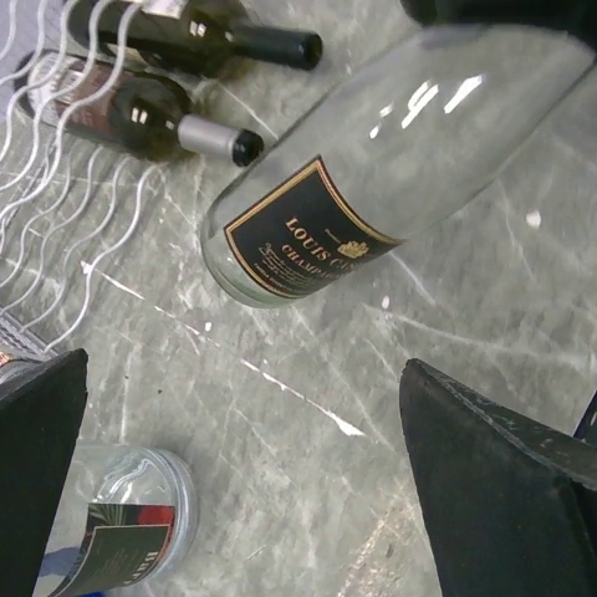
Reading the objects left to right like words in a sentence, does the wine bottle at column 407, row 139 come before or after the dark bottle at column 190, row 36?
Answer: after
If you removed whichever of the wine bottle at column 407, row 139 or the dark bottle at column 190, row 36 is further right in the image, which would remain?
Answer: the dark bottle
